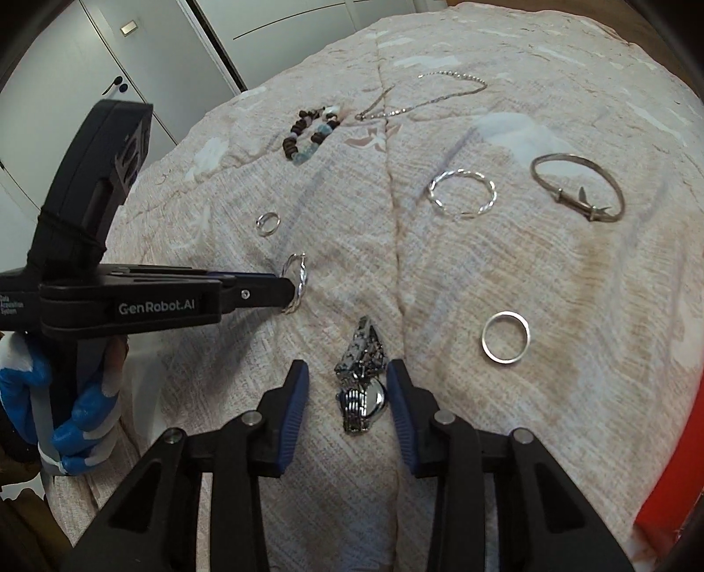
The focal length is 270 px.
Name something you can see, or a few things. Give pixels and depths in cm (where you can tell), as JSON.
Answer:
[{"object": "plain band", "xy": [505, 336]}, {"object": "bed cover", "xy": [572, 286], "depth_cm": 8.6}, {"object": "twisted hoop", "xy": [297, 281]}, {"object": "silver link watch", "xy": [362, 378], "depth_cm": 10.9}]

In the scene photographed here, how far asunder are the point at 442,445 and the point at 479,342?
44mm

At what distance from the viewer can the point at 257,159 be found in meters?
0.222

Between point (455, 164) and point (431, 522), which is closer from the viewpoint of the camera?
point (431, 522)

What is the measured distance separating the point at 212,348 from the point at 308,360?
0.227 ft

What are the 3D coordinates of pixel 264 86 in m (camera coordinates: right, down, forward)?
(-0.176, -0.441, 0.420)

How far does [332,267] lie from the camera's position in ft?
0.462

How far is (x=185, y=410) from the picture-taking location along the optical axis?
133 mm

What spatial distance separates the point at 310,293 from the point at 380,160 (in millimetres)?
98

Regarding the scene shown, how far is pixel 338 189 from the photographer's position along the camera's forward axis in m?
0.162

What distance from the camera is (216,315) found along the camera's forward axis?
9.6 centimetres

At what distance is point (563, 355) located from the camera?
7.7 cm

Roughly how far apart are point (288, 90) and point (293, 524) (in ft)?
1.575

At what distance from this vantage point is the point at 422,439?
0.234 feet

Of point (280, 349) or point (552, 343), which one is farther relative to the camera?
point (280, 349)

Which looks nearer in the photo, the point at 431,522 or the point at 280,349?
the point at 431,522

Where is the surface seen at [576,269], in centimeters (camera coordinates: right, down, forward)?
(10.2, -1.2, 8.8)

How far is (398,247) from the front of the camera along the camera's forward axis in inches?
5.09
